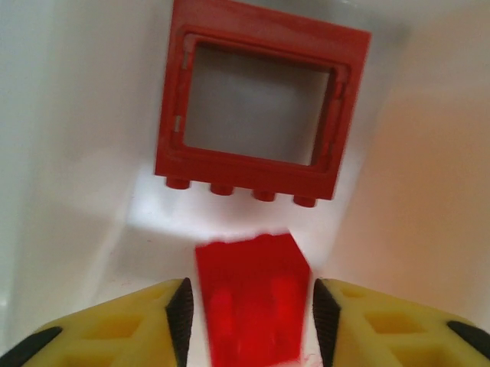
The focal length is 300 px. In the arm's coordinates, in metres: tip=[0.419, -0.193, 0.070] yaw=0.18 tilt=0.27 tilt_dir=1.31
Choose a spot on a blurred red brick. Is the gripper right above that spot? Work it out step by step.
Blurred red brick: at (253, 294)
Going straight down, the gripper lands at: (253, 292)
Gap right in the image ≈ 0.000 m
Gap up in the image ≈ -0.001 m
Image right, in the arm's axes = (cos(yaw), sin(yaw)) = (cos(0.18), sin(0.18)) = (0.984, 0.179)
Image up, in the arm's axes = (-sin(yaw), cos(yaw)) = (-0.179, 0.984)
Move = gap right × image right + gap up × image up = 0.000 × (0.984, 0.179) + (-0.001) × (-0.179, 0.984) = (0.000, -0.001) m
Target = tip + move = (0.419, -0.193) + (0.000, -0.001) = (0.419, -0.194) m
Length of the move = √(0.000² + (-0.001)²) = 0.001 m
Lined up (within 0.02 m)? 0.001 < 0.02, so yes
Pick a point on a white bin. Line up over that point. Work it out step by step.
White bin: at (69, 153)
Going straight down, the gripper lands at: (253, 292)
Gap right in the image ≈ -0.074 m
Gap up in the image ≈ 0.041 m
Image right, in the arm's axes = (cos(yaw), sin(yaw)) = (cos(0.18), sin(0.18)) = (0.984, 0.179)
Image up, in the arm's axes = (-sin(yaw), cos(yaw)) = (-0.179, 0.984)
Move = gap right × image right + gap up × image up = -0.074 × (0.984, 0.179) + 0.041 × (-0.179, 0.984) = (-0.080, 0.027) m
Target = tip + move = (0.419, -0.193) + (-0.080, 0.027) = (0.339, -0.166) m
Length of the move = √((-0.080)² + 0.027²) = 0.084 m
Lined up to begin with (within 0.02 m)? 0.084 ≥ 0.02, so no
